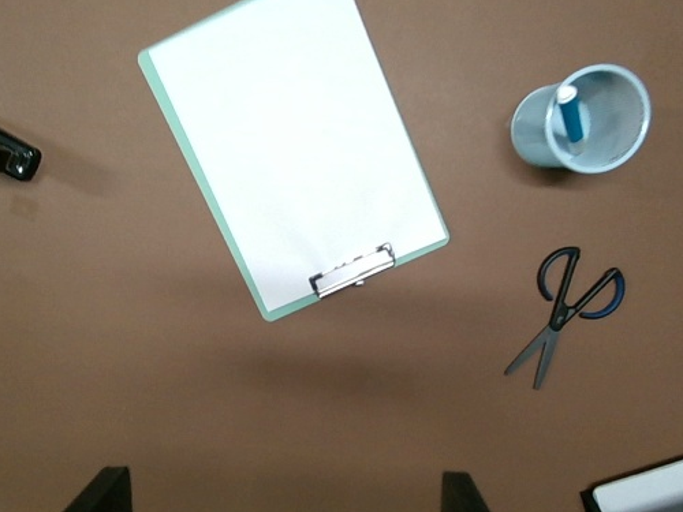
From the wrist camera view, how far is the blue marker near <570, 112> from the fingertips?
I'd put it at 44.2 centimeters.

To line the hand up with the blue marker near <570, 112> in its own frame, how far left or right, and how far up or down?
It's 23.3 centimeters to the right and 18.3 centimeters up in the gripper's frame.

